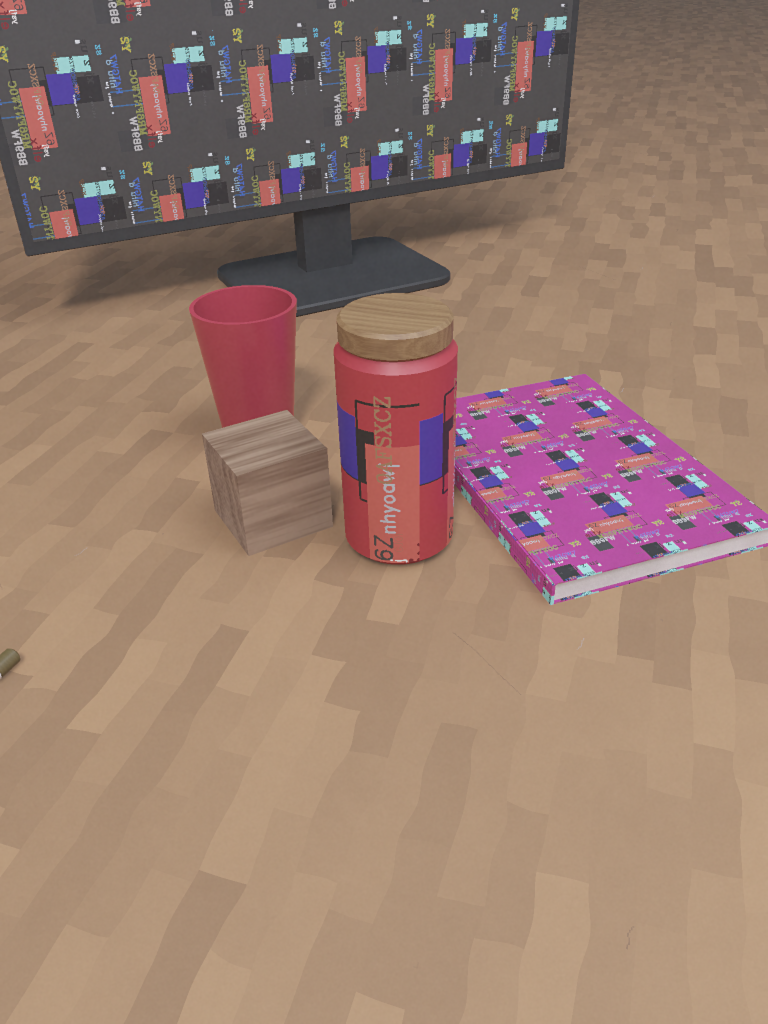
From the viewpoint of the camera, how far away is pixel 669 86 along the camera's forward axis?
1.923 metres

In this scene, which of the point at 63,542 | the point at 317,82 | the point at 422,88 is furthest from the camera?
the point at 422,88

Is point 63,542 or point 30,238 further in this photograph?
point 30,238

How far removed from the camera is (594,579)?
472 millimetres

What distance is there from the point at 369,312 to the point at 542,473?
0.580 ft

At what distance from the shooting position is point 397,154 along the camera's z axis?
875 millimetres

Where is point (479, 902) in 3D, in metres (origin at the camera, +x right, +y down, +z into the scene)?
(0.037, 0.152, 0.326)

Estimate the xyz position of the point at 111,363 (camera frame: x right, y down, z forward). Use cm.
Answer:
(-24.4, -13.3, 74.8)

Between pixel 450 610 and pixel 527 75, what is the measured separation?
0.690 metres

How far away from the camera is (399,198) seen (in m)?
1.183

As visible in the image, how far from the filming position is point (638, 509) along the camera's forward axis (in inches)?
20.29

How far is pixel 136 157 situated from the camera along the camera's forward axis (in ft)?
2.493

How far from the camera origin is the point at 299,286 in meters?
0.870

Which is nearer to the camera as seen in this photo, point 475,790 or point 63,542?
point 475,790

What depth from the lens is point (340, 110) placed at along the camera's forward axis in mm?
825

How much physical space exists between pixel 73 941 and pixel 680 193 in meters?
1.170

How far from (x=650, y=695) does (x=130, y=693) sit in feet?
0.848
